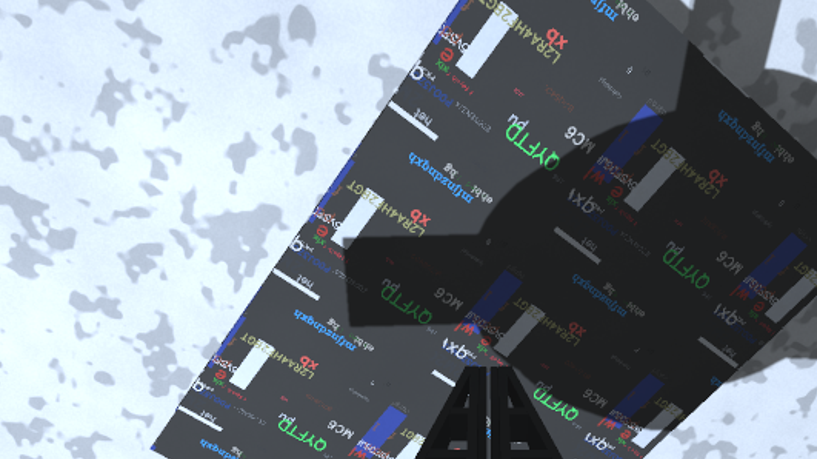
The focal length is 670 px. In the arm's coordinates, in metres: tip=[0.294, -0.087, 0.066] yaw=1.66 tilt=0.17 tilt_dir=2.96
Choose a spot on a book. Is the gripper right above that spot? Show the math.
Book: pixel (525, 251)
Spot straight below the gripper: (481, 292)
Error right in the picture ≈ 0.012 m
Error up in the picture ≈ 0.013 m
Picture right, in the arm's axes = (cos(yaw), sin(yaw)) = (cos(1.66), sin(1.66)) = (-0.089, 0.996)
Picture up, in the arm's axes = (-sin(yaw), cos(yaw)) = (-0.996, -0.089)
Move = error right * picture right + error up * picture up = 0.012 * (-0.089, 0.996) + 0.013 * (-0.996, -0.089) = (-0.014, 0.011) m
Goal = tip + move = (0.294, -0.087) + (-0.014, 0.011) = (0.280, -0.076) m
Length of the move = sqrt((-0.014)^2 + 0.011^2) = 0.018 m
Lined up (within 0.02 m)? 0.018 < 0.02, so yes
